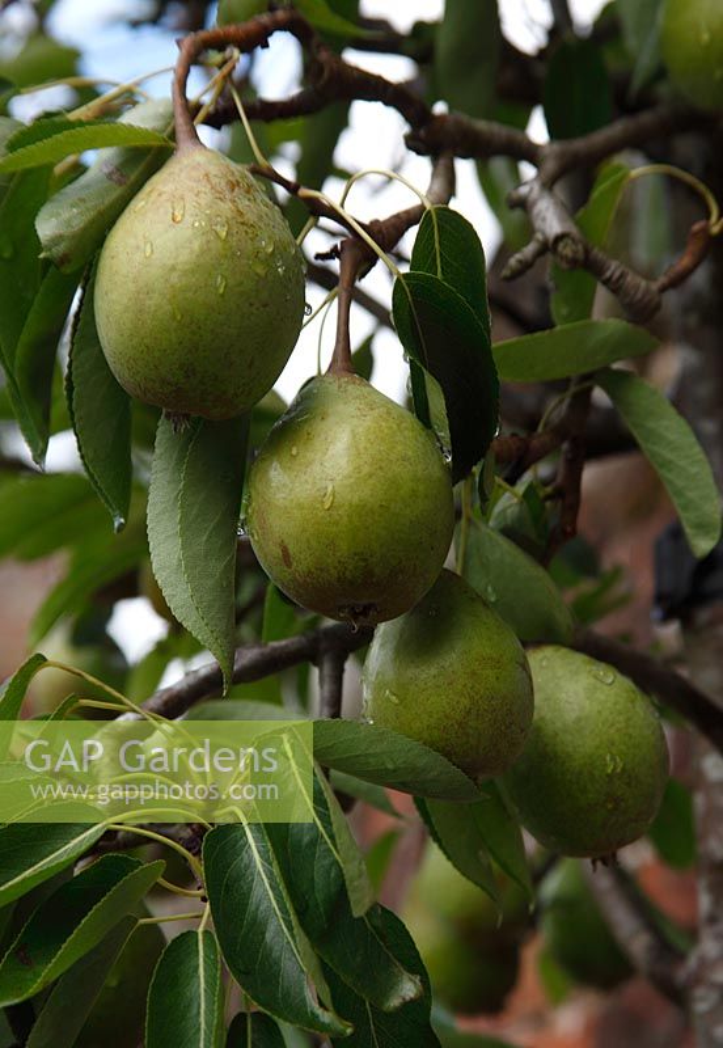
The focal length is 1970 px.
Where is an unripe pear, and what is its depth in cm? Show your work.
Pixel: (199, 290)
Edge pixels: (194, 413), (204, 148)
Size in the image = √((204 - 194)² + (413 - 148)²) = 265 px
Actual size ≈ 7.4 cm
Depth = focal length × actual size / size in the image = 1970 × 7.4 / 265 = 55.0 cm
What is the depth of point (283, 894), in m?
0.540
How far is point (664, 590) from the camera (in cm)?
90.5
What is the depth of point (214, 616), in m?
0.579
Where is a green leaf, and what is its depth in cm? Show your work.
Pixel: (198, 525)
Edge pixels: (195, 421), (227, 685)
Size in the image = √((227 - 195)² + (685 - 421)²) = 266 px
Actual size ≈ 8.0 cm
Depth = focal length × actual size / size in the image = 1970 × 8.0 / 266 = 59.2 cm
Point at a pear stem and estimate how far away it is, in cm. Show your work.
Pixel: (219, 42)
Edge pixels: (173, 106), (287, 8)
Size in the image = √((287 - 173)² + (106 - 8)²) = 150 px
Actual size ≈ 4.8 cm
Depth = focal length × actual size / size in the image = 1970 × 4.8 / 150 = 63.0 cm
